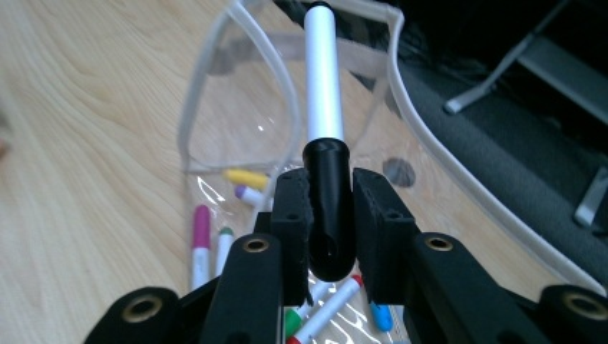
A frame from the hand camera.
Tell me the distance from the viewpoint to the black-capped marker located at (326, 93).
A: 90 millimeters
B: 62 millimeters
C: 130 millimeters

C

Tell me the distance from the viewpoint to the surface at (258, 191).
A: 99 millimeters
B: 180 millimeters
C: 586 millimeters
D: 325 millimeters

D

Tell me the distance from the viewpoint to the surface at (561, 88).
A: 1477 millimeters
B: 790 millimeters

A

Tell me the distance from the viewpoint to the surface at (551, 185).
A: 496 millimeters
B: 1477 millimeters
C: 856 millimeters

B

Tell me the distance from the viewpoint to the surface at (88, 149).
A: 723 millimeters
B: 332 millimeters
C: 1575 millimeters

B

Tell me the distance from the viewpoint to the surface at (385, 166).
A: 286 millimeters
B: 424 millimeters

B

